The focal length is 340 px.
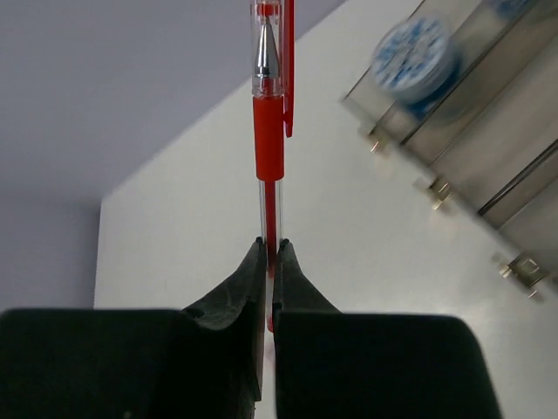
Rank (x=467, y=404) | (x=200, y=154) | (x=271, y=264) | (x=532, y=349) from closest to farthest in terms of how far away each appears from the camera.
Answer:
(x=467, y=404) → (x=271, y=264) → (x=532, y=349) → (x=200, y=154)

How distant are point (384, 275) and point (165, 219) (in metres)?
0.416

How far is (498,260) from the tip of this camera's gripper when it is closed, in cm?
19.9

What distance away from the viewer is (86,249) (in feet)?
2.689

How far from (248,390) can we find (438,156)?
28.7 cm

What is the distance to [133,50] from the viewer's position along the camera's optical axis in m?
0.471

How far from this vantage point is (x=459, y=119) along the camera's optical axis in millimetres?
298

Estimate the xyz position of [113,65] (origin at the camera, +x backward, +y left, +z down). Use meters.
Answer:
(-0.493, 0.251, -0.205)

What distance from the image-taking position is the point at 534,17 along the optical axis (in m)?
0.276

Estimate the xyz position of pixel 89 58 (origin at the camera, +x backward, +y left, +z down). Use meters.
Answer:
(-0.476, 0.278, -0.208)

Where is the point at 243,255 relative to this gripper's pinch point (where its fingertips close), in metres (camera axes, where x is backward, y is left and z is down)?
(-0.295, 0.050, 0.043)

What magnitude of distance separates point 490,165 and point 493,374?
0.158 m

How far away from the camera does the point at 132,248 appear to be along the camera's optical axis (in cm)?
65.8

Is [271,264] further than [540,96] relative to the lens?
No

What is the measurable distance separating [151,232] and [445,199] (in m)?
0.507

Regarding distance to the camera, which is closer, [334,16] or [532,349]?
[532,349]

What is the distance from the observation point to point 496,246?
0.260 metres

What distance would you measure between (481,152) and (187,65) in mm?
417

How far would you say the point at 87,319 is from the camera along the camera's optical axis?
0.110ft

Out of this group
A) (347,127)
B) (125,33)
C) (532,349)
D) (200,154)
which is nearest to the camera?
(532,349)

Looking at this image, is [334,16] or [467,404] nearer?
[467,404]

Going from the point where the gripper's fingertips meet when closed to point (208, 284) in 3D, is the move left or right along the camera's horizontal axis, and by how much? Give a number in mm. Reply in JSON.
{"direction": "left", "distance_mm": 103}

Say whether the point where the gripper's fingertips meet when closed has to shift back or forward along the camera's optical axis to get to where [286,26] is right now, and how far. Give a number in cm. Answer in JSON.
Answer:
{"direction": "back", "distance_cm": 4.2}

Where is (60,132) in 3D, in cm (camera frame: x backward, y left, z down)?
(-62.4, 41.7, -13.8)

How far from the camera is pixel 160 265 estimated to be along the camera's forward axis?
0.573 meters

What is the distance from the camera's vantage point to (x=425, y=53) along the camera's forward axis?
25.4 cm
